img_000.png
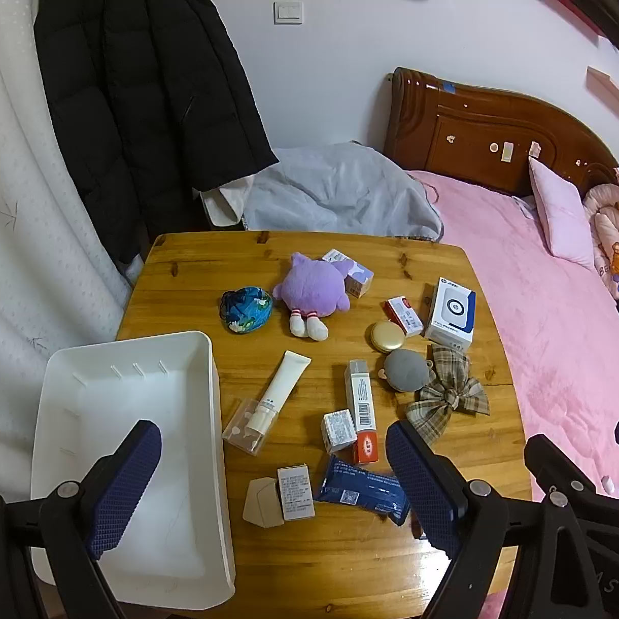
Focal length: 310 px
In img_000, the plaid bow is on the right.
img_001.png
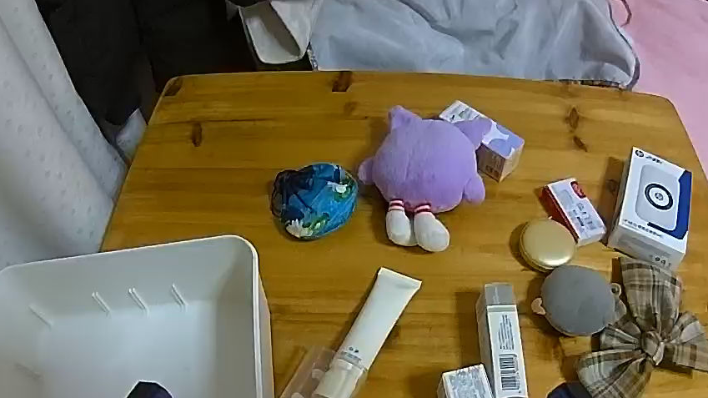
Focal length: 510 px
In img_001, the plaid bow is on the right.
